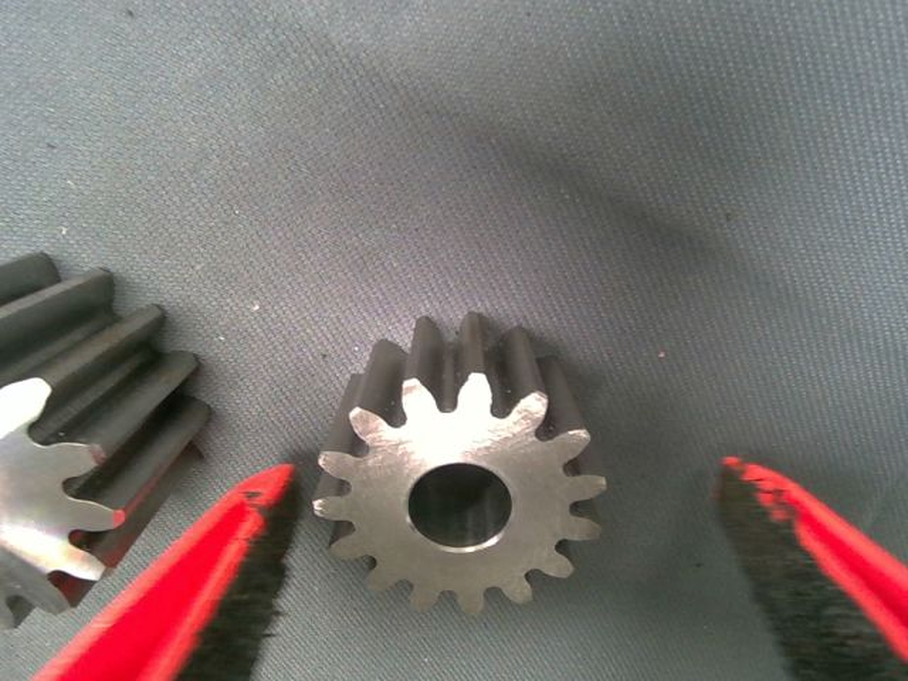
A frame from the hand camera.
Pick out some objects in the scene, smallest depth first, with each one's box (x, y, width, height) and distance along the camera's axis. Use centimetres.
- metal gear: [0, 254, 209, 375], 7.5 cm
- metal gear: [314, 314, 292, 299], 9.5 cm

